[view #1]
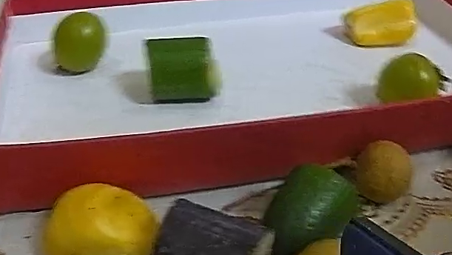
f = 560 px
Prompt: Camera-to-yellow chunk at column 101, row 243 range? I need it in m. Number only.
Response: 0.185

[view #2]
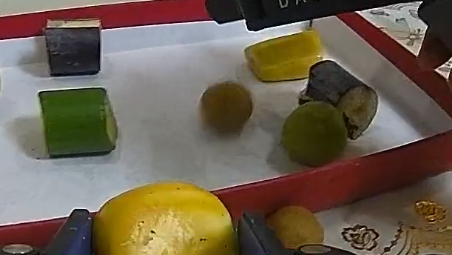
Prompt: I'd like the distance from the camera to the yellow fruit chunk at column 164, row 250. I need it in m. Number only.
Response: 0.133

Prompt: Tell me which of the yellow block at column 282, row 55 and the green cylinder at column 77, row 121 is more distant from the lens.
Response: yellow block

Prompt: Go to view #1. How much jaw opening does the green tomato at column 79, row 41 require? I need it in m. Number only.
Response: 0.033

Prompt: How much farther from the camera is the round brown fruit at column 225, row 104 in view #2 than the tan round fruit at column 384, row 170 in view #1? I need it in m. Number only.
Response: 0.095

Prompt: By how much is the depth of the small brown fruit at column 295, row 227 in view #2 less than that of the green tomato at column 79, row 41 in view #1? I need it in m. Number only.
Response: 0.093

